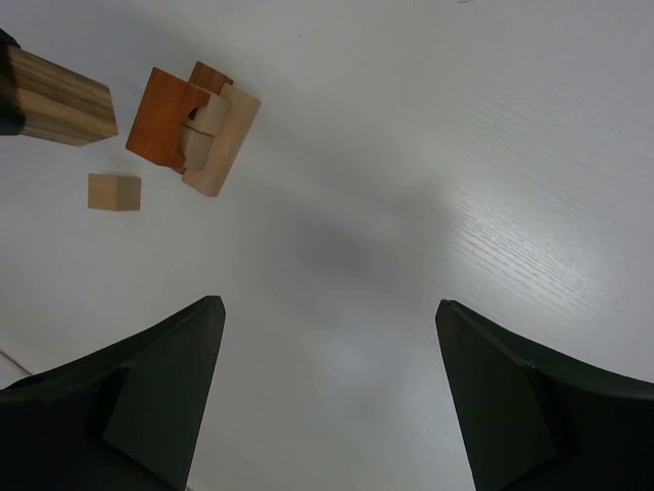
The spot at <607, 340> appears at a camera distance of 11.7 in.
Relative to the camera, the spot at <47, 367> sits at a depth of 16.1 in.
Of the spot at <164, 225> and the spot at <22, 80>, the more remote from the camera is the spot at <164, 225>.
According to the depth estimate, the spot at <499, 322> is 12.2 in from the camera.
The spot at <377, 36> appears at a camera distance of 12.0 in.
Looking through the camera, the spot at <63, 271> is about 15.4 in away.
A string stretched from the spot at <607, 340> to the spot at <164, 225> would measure 14.7 in.
